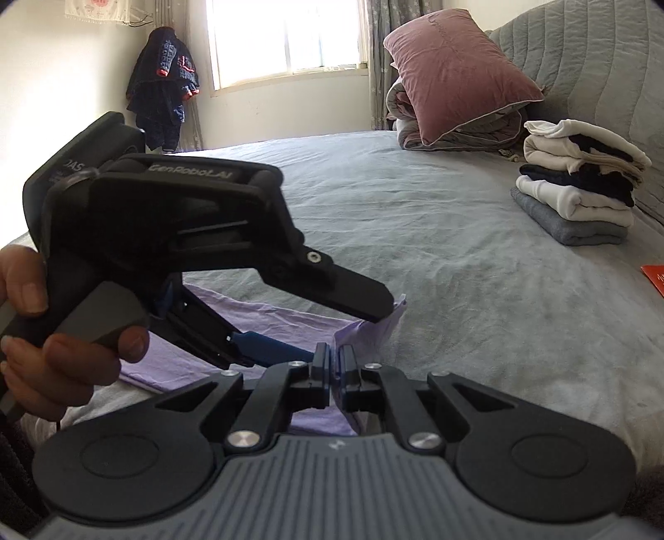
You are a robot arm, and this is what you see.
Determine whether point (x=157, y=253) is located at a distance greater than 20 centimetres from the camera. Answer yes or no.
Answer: no
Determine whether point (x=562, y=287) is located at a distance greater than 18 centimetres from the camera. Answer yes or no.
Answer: yes
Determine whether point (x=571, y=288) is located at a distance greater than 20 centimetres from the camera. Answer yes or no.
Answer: yes
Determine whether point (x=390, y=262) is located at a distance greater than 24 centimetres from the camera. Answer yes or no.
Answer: yes
